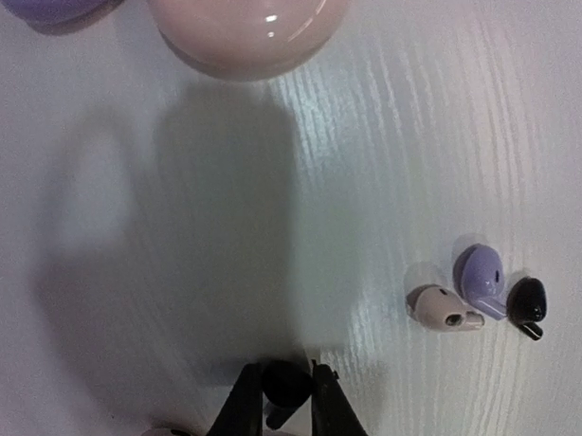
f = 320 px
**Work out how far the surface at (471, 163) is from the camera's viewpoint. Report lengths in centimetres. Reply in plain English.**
In this image, the depth of the surface at (471, 163) is roughly 8.4 cm.

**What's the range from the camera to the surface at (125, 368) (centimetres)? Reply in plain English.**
The range from the camera to the surface at (125, 368) is 9.1 cm.

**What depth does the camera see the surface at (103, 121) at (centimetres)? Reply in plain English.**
The depth of the surface at (103, 121) is 7.2 cm.

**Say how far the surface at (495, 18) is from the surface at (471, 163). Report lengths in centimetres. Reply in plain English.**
The actual distance between the surface at (495, 18) and the surface at (471, 163) is close to 4.9 cm.

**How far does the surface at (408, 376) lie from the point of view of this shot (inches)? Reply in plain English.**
Relative to the camera, the surface at (408, 376) sits at a depth of 4.0 in.

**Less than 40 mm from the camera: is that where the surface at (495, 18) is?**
No

